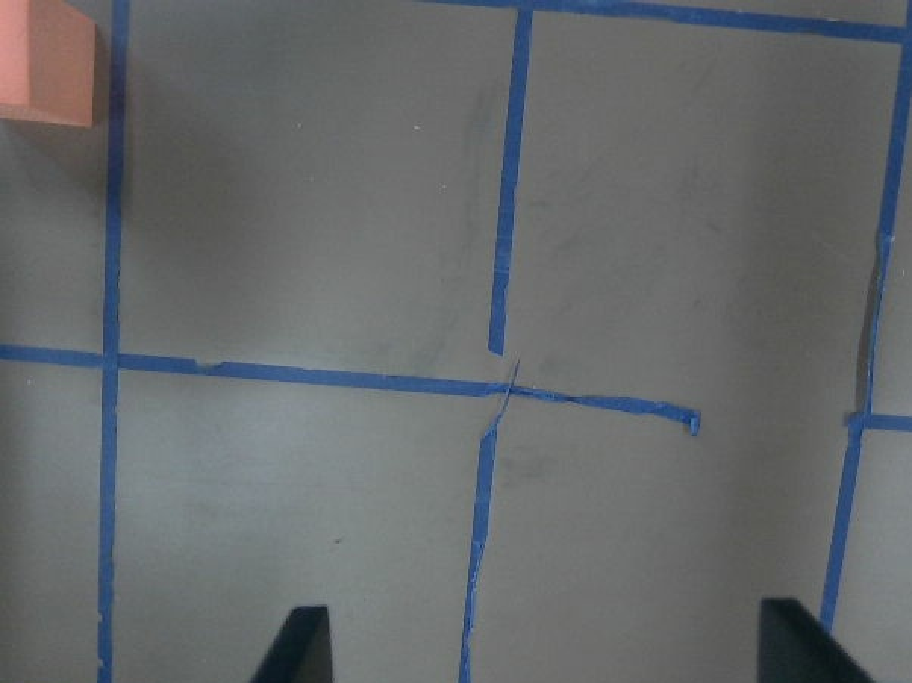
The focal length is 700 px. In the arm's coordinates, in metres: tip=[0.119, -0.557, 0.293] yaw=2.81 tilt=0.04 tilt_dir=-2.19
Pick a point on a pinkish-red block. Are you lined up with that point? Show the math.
Pinkish-red block: pixel (46, 37)
Going straight down, the gripper lands at: (505, 428)
Gap right in the picture ≈ -0.243 m
Gap up in the picture ≈ 0.227 m
Picture right, in the arm's axes = (cos(yaw), sin(yaw)) = (cos(2.81), sin(2.81)) = (-0.946, 0.326)
Picture up, in the arm's axes = (-sin(yaw), cos(yaw)) = (-0.326, -0.946)
Move = gap right × picture right + gap up × picture up = -0.243 × (-0.946, 0.326) + 0.227 × (-0.326, -0.946) = (0.156, -0.294) m
New position = tip + move = (0.119, -0.557) + (0.156, -0.294) = (0.275, -0.851) m
Distance to move = √(0.156² + (-0.294)²) = 0.333 m
Lined up (within 0.02 m)? 0.333 ≥ 0.02, so no
